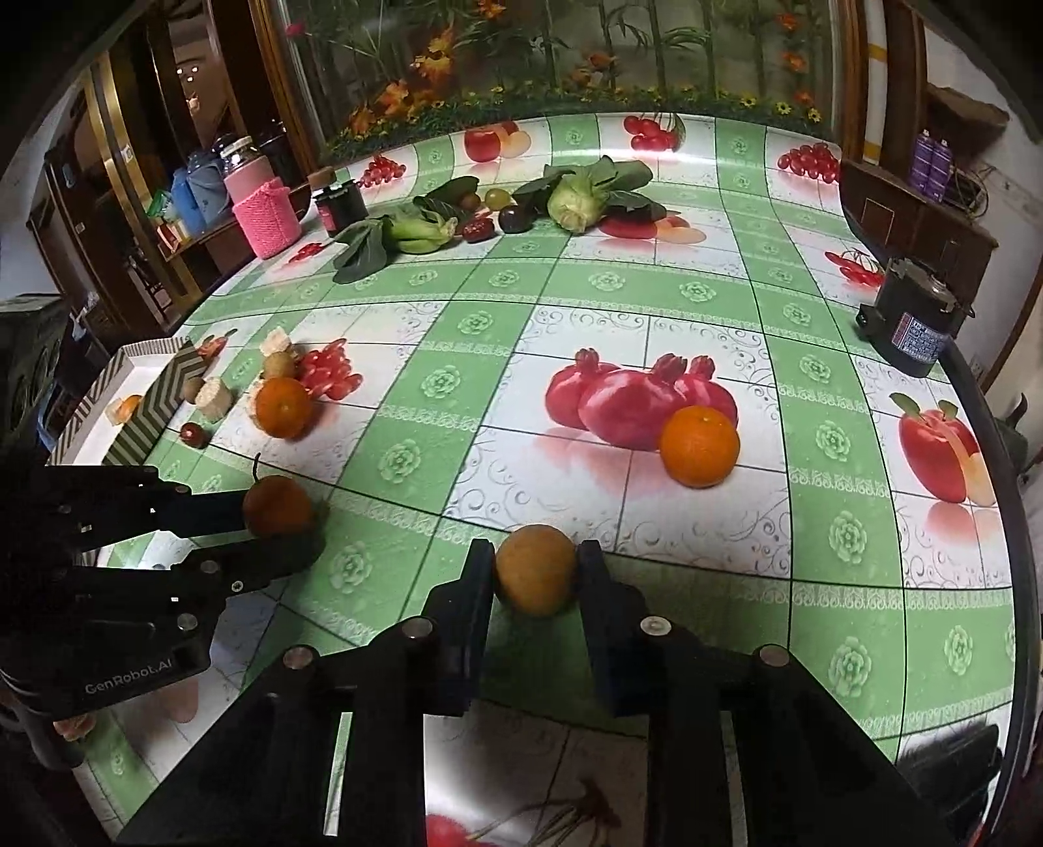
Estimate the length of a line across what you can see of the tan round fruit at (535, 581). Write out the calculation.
Real size ≈ 2.6 cm
Edges: (535, 524), (535, 616)
Size in the image = 616 - 524 = 92 px
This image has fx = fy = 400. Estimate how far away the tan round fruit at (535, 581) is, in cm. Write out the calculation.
Depth = focal length × real size / size in the image = 400 × 2.6 / 92 = 11.3 cm
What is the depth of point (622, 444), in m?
0.162
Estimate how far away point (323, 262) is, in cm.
34.9
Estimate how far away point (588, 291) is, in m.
0.233
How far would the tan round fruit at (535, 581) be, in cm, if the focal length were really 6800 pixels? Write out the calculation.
Depth = focal length × real size / size in the image = 6800 × 2.6 / 92 = 192.2 cm
